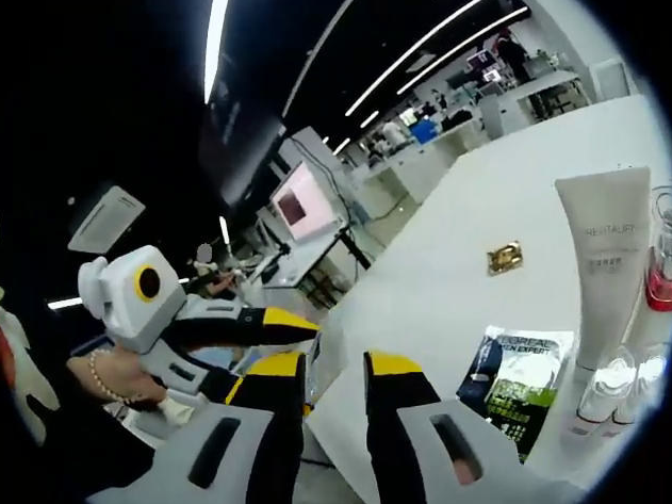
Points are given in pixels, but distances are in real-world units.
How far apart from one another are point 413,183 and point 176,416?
3093mm

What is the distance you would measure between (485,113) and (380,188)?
231.9 centimetres

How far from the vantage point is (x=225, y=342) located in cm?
17.3

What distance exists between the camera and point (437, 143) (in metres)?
2.159

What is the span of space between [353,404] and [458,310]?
0.207 meters

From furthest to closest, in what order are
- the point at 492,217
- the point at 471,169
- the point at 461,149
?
the point at 461,149 > the point at 471,169 > the point at 492,217

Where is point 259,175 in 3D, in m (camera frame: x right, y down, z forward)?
(-0.255, -0.257, 0.694)

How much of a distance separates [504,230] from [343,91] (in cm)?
481.9

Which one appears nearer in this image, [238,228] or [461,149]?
[461,149]

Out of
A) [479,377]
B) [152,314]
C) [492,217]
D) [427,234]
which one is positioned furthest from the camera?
[427,234]

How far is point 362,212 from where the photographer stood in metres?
3.865

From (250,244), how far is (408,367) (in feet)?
15.674

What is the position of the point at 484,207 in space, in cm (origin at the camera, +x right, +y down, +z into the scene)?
(35.7, -10.8, 45.4)

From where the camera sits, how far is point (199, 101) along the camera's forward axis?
1.742m

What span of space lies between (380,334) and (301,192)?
0.541 meters

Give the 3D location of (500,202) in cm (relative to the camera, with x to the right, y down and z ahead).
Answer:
(37.5, -11.3, 40.9)

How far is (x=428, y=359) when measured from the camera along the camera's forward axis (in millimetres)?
259

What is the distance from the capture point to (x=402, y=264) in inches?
21.00

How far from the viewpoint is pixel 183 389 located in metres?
0.100

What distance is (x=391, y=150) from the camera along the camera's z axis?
13.980 ft

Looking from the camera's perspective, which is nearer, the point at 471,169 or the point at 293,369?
the point at 293,369

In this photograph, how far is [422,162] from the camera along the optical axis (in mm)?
2417
